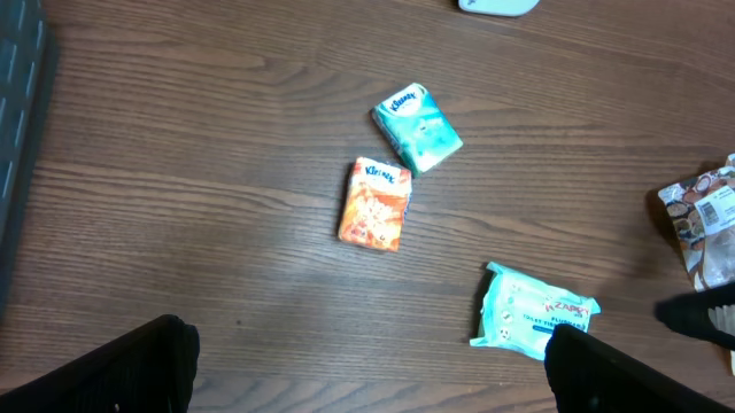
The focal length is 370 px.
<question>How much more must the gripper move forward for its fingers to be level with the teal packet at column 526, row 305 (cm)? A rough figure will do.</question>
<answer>20</answer>
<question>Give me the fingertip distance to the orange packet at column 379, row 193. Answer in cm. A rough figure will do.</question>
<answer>23</answer>
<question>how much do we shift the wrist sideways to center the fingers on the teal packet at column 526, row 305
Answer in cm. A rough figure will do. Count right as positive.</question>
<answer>15</answer>
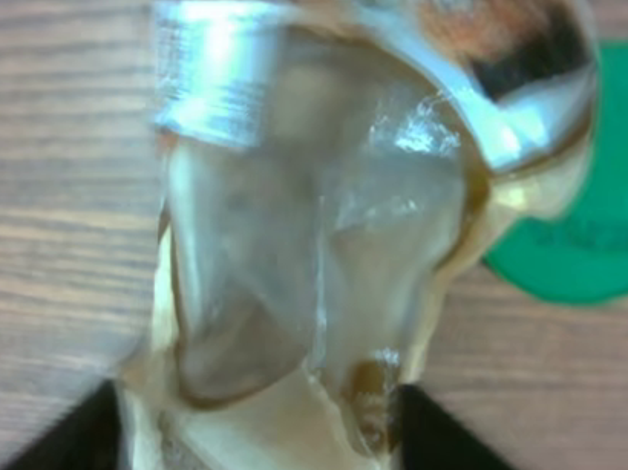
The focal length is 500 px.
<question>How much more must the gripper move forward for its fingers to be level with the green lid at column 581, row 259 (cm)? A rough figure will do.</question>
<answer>4</answer>
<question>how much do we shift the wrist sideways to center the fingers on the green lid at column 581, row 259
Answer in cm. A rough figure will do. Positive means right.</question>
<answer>8</answer>
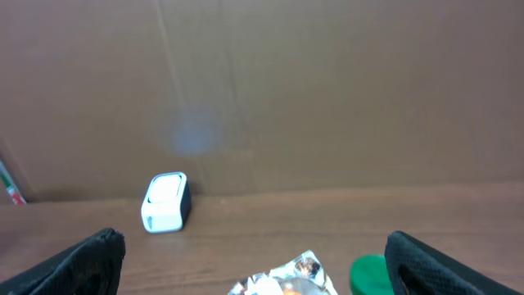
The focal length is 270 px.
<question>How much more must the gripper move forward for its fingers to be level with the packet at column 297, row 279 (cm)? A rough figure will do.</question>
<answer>20</answer>
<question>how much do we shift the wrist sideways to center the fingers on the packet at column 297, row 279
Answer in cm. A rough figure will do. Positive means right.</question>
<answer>5</answer>
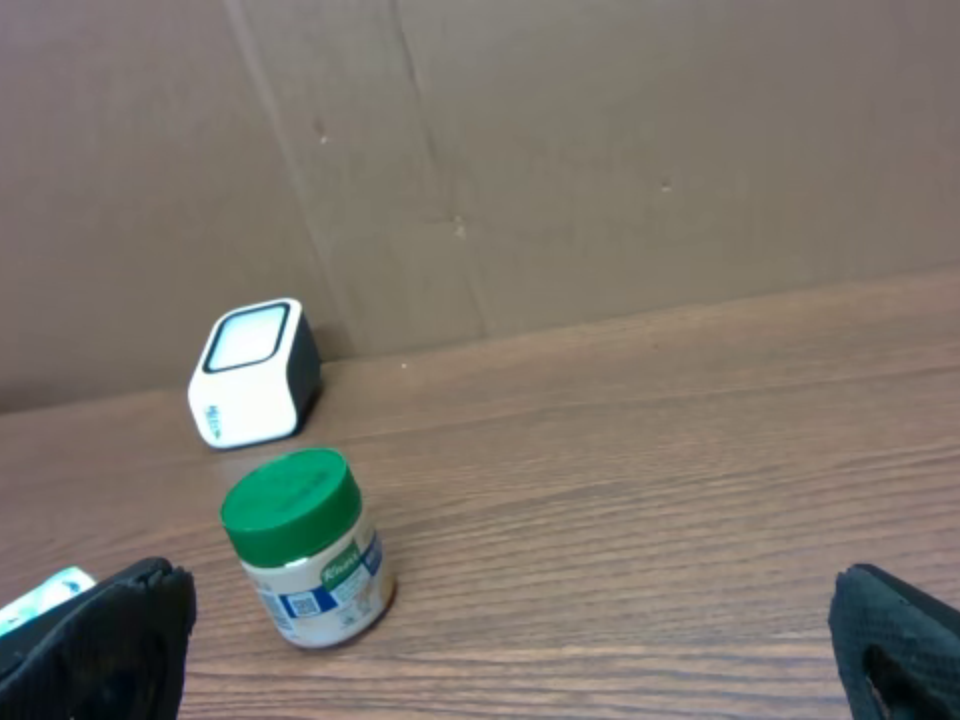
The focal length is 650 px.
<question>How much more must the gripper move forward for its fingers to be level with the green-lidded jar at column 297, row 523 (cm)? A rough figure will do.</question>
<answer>17</answer>
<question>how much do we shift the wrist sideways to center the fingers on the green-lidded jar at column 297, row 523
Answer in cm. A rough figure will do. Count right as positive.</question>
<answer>-11</answer>
